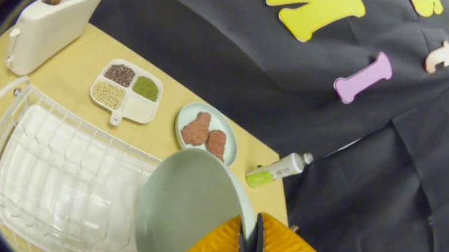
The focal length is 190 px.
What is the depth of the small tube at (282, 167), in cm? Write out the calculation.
Real span ≈ 20.4 cm
Edge pixels: (246, 179), (313, 157)
Span in the image = sqrt((313 - 246)^2 + (179 - 157)^2) = 71 px
Distance from the camera = focal length * real span / span in the image = 190 * 20.4 / 71 = 54.6 cm
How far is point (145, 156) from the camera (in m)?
0.33
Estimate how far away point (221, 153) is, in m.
0.52
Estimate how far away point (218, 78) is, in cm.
61.1
